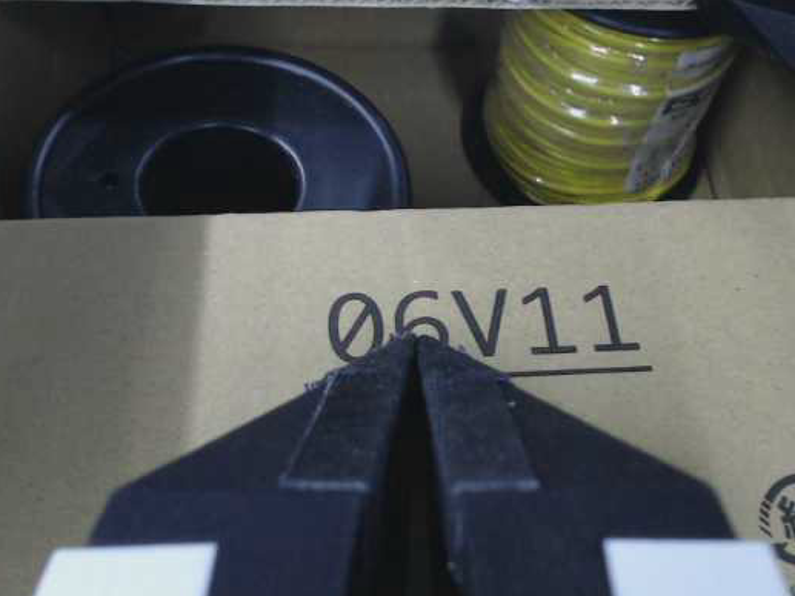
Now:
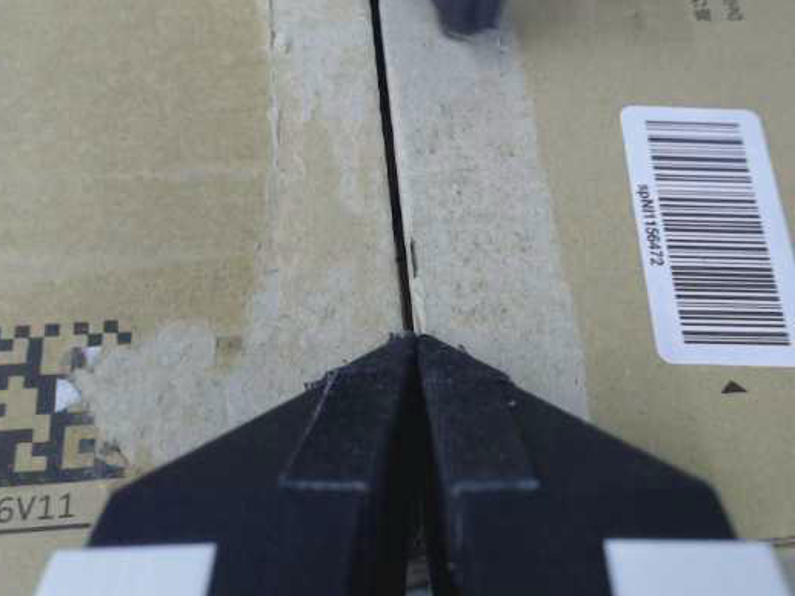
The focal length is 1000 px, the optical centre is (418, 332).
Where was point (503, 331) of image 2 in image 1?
hidden
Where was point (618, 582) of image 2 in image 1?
on the gripper
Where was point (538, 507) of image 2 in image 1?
on the gripper
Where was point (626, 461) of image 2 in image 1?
on the gripper
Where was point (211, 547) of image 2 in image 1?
on the gripper
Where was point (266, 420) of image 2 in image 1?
on the gripper
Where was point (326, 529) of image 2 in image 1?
on the gripper
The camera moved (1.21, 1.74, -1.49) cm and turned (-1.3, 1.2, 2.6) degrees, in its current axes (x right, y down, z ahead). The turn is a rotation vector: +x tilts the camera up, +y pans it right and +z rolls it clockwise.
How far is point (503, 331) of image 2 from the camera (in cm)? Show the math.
Same point in image 1: hidden, so can't triangulate
Depth ≈ 17.2 cm
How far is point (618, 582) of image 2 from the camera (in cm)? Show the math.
Same point in image 1: it moves with the camera, so can't triangulate
Depth ≈ 8.0 cm
